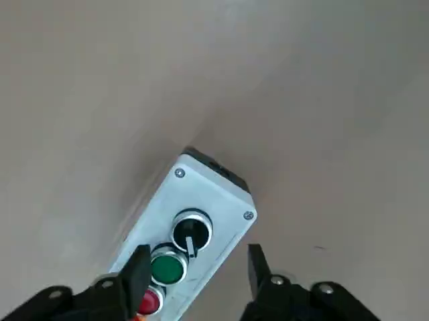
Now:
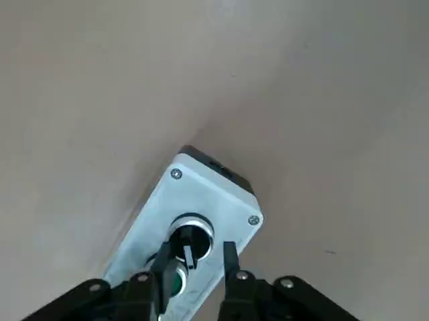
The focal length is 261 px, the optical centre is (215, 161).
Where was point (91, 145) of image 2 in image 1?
[99, 144]
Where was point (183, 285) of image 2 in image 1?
[184, 272]
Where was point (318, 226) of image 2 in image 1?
[308, 222]
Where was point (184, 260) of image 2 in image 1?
[186, 250]
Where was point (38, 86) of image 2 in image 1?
[51, 89]
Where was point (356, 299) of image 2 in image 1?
hidden
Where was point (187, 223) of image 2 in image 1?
[188, 216]
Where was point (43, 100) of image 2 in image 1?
[55, 102]
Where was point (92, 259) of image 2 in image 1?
[98, 251]
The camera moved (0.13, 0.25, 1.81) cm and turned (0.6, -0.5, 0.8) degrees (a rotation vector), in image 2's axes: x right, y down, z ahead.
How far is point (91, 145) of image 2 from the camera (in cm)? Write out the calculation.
Same point in image 1: (99, 144)
Lens distortion: small
Corrected for the turn = (99, 144) rotated by (-0.6, 0.5, -0.8) degrees = (102, 148)
Shift in x = 102 - 91 = 11 px
Pixels from centre = 102 - 215 = -113 px
Depth = (focal length * move right - pixels from centre * move ahead) / shift = (261 * 0.13 - (-113) * 1.81) / 11 = (33.93 - (-204.53)) / 11 = 238.46 / 11 = 21.7 cm
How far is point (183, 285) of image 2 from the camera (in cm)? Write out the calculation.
Same point in image 1: (184, 272)
Lens distortion: small
Corrected for the turn = (184, 272) rotated by (-0.6, 0.5, -0.8) degrees = (188, 276)
Shift in y = 276 - 285 = -9 px, too small to triangulate
Estimated depth ≈ 16.2 cm
